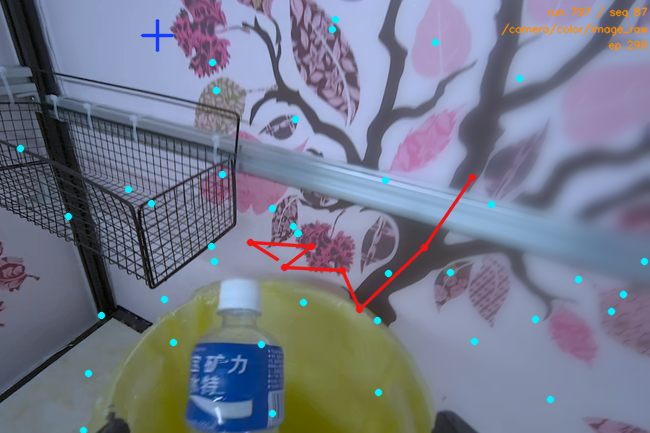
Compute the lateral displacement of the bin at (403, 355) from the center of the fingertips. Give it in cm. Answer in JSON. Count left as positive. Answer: {"left_cm": -12.0}
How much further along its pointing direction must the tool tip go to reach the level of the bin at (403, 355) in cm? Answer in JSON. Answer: {"result_cm": 16.3}
